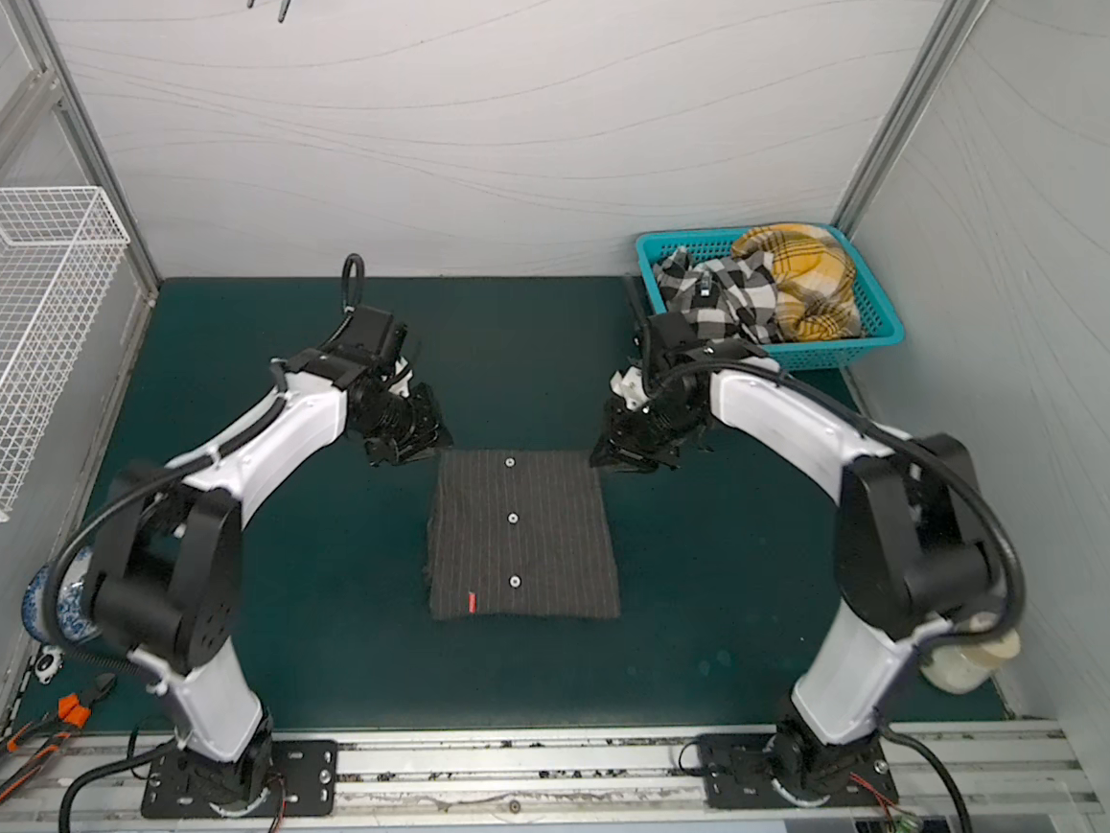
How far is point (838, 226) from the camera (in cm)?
117.7
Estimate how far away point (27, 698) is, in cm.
81.0
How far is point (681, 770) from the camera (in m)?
0.757
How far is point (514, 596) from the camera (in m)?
0.847
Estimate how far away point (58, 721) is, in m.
0.778
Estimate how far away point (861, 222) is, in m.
1.158
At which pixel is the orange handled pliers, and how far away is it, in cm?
(73, 710), 78.1 cm
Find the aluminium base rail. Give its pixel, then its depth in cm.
(390, 777), 76.2 cm
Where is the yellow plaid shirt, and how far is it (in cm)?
(814, 272), 108.4 cm
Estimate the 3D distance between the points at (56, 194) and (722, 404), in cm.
74.2
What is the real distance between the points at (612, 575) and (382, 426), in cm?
35.3
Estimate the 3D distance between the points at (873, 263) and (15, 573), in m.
1.316
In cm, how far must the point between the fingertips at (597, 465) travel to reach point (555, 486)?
7.3
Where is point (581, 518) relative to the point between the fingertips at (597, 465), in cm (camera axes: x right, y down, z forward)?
-2.1, 7.0, 0.4
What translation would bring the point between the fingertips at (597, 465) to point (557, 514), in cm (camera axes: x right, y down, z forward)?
-5.2, 6.5, 0.4
